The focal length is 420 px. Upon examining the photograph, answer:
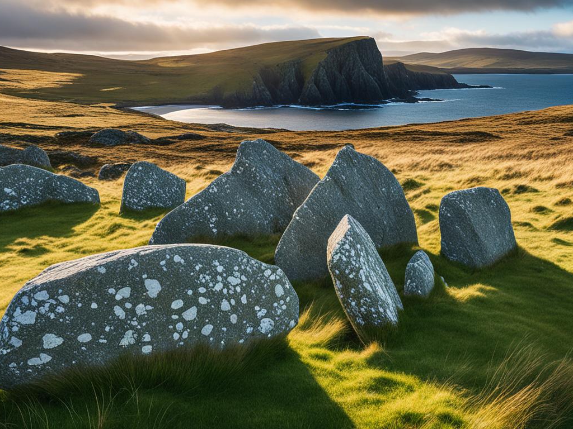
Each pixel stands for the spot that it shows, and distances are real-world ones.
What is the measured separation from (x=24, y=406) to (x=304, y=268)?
7.01 metres

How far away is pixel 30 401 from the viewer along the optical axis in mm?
4818

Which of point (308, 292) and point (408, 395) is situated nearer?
point (408, 395)

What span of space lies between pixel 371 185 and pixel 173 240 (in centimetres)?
650

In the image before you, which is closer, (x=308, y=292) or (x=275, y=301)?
(x=275, y=301)

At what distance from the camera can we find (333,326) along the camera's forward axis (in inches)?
314

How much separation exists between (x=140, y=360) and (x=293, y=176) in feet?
35.7

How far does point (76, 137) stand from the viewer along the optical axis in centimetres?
5227

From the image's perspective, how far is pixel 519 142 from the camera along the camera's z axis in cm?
4558

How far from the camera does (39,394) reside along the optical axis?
5032 millimetres

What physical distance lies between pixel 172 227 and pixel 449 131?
60610 millimetres

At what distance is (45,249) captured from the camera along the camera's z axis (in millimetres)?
14144

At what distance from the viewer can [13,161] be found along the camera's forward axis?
78.1 feet

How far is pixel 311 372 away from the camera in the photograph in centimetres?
610

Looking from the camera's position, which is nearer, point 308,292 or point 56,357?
point 56,357

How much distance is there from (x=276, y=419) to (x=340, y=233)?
13.4 feet

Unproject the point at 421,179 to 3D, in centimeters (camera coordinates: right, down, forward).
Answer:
(771, -200, 2416)

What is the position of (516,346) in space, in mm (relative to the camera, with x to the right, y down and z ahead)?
(3842, 2208, 7132)

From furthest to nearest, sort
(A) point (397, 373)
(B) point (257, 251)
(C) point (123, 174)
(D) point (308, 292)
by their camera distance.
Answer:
(C) point (123, 174) → (B) point (257, 251) → (D) point (308, 292) → (A) point (397, 373)

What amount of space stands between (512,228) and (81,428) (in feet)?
40.9

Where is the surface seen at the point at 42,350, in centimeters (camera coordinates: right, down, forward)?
(-303, 169, 507)

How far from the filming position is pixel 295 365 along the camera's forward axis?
6.27 meters

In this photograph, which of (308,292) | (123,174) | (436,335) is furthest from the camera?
(123,174)
